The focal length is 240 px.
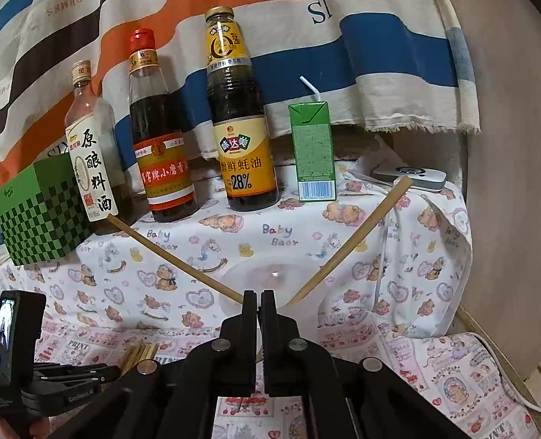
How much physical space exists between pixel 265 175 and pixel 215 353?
0.206 meters

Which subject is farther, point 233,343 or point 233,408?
point 233,408

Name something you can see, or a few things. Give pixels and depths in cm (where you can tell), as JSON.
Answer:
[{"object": "green checked box", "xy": [40, 210]}, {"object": "green juice carton", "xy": [312, 152], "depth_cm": 24.1}]

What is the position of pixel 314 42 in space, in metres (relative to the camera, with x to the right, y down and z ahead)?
(0.059, -0.228, 0.241)

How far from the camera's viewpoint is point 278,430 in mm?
149

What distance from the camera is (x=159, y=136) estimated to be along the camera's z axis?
0.241 meters

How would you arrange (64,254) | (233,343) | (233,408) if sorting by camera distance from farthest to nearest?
(64,254) → (233,408) → (233,343)

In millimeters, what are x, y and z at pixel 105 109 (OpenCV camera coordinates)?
(-218, -154, 241)

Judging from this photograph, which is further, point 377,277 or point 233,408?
point 377,277

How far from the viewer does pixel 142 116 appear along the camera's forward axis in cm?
23.5

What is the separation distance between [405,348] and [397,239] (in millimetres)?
126

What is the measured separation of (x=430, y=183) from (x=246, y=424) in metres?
0.324

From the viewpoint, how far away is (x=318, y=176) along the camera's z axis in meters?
0.250

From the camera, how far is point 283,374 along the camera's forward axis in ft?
0.214

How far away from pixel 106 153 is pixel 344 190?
0.311 meters

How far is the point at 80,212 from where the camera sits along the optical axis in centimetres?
27.0

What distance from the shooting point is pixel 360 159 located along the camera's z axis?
0.323 meters

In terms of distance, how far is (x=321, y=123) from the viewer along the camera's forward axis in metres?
0.227
